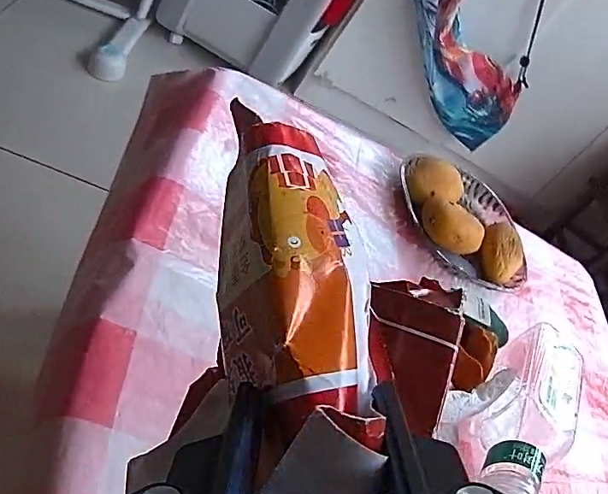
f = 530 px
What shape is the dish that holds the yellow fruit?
The dish is oval.

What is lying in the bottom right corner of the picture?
A clear plastic bottle

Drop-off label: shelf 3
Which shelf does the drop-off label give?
Shelf 3

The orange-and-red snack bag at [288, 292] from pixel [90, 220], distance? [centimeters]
77.4 centimetres

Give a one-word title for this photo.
Tabletop

